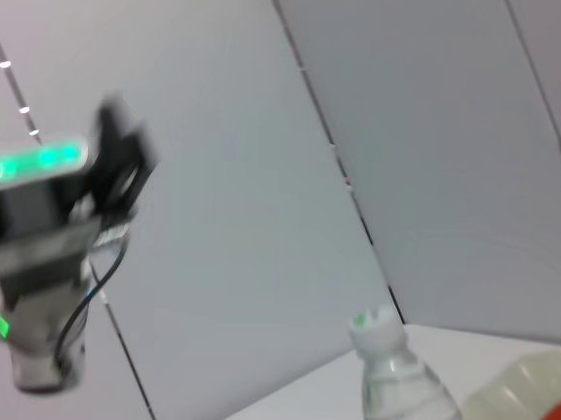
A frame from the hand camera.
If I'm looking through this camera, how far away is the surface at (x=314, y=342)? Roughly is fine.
902 millimetres
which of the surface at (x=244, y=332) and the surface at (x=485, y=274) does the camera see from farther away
The surface at (x=244, y=332)
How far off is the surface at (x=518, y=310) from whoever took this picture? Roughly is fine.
697 millimetres
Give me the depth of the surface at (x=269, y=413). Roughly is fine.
784 millimetres
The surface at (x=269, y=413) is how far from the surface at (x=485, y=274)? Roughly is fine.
332 millimetres
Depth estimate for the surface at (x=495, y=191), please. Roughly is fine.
657 millimetres
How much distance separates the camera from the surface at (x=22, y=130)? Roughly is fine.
806 millimetres
